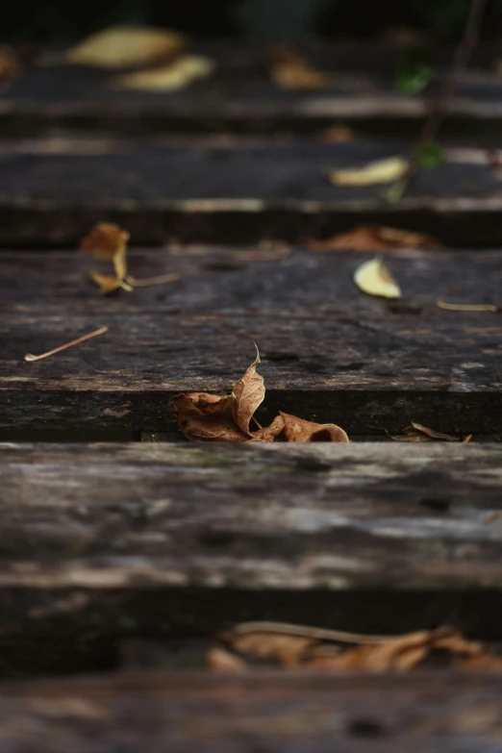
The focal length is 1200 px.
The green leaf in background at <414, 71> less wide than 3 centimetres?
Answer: No.
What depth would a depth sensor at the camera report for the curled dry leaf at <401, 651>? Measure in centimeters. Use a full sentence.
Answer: From the lens, the curled dry leaf at <401, 651> is about 49.2 centimetres away.
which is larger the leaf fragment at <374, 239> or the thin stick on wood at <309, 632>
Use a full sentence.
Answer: Of the leaf fragment at <374, 239> and the thin stick on wood at <309, 632>, the object with the longer maximum extent is the leaf fragment.
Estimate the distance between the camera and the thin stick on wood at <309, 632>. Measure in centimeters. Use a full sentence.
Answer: The photo places the thin stick on wood at <309, 632> at a depth of 49.8 centimetres.
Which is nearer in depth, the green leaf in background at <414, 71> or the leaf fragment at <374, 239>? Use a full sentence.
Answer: From the camera's viewpoint, the closer of the green leaf in background at <414, 71> and the leaf fragment at <374, 239> is the leaf fragment.
